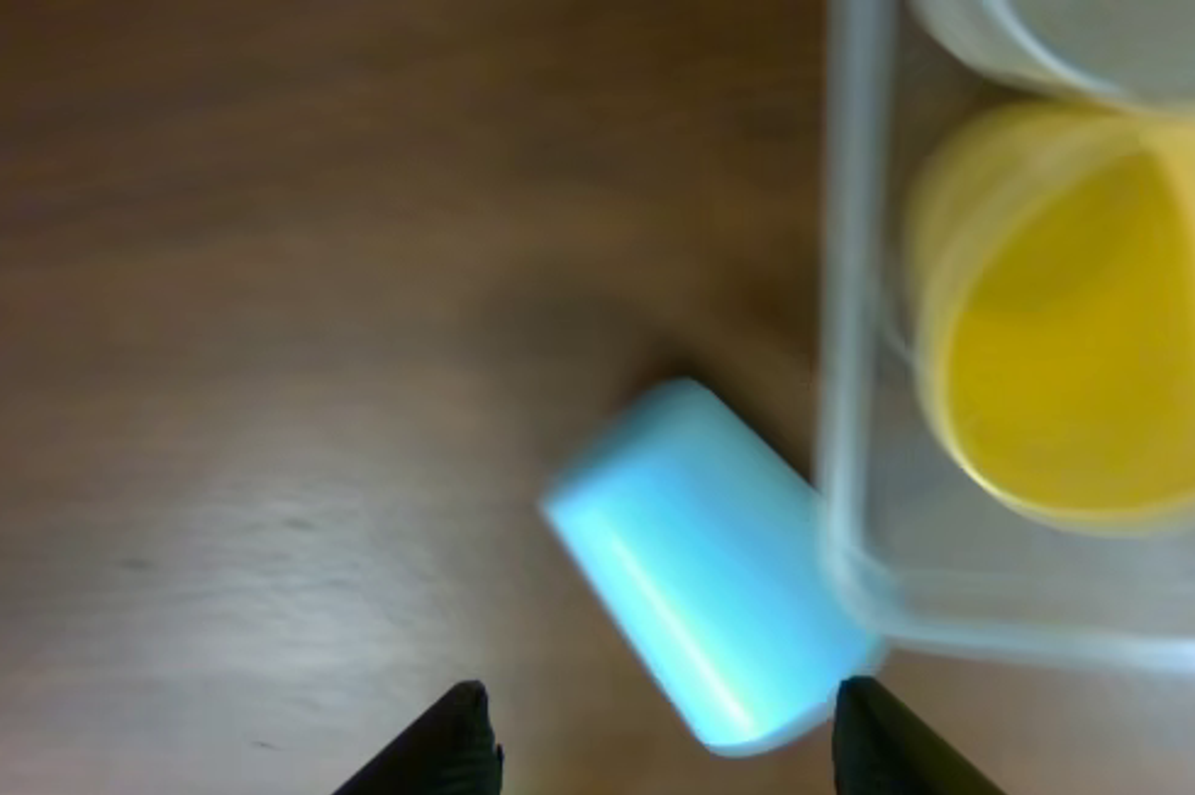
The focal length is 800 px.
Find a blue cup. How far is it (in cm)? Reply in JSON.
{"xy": [679, 508], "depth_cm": 20.1}
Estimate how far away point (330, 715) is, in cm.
32.8
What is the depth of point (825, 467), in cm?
25.4
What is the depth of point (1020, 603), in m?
0.268
